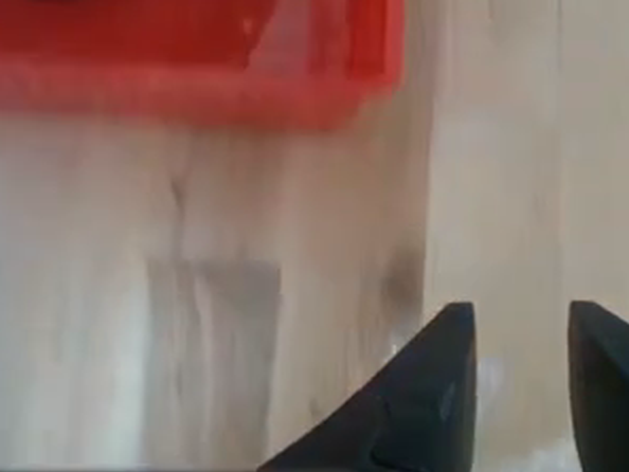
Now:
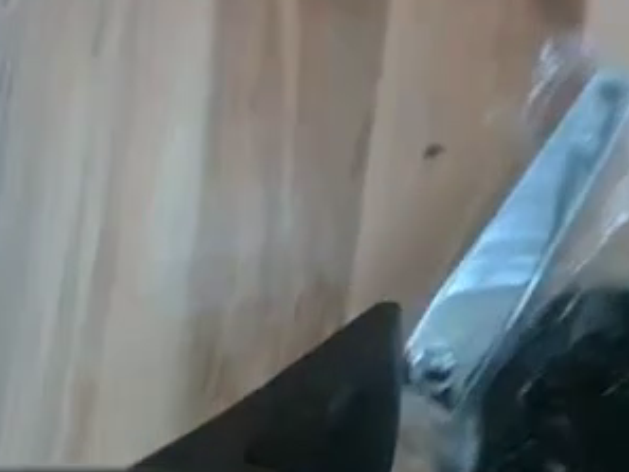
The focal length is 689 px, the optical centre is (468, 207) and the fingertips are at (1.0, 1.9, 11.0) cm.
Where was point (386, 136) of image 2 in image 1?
[280, 402]
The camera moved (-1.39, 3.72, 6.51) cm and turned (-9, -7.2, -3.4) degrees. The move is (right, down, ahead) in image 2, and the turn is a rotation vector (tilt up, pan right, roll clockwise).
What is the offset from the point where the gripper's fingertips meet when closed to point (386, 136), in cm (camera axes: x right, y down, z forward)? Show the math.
In image 1: (280, 402)
Lens distortion: small
Without the rotation = (280, 402) rotated by (9, 7.2, 3.4) degrees = (367, 277)
Disparity in y = 277 − 136 = 141 px
Pixels from centre = 277 − 207 = 70 px
Depth = (focal length × move down − pixels from centre × move ahead) ÷ disparity = (689 × 3.72 − 70 × 6.51) ÷ 141 = (2563.08 − 455.7) ÷ 141 = 2107.38 ÷ 141 = 14.9 cm
Right of the camera = (x − centre x) × depth ÷ focal length = (386 − 468) × 14.9 ÷ 689 = -1.8 cm
Down from the camera = (y − centre y) × depth ÷ focal length = (136 − 207) × 14.9 ÷ 689 = -1.5 cm
Offset = (right, down, depth) − fingertips = (-1.8, -1.5, 14.9) − (1.0, 1.9, 11.0) = (-2.8, -3.4, 3.9) cm
Between the fingers? no
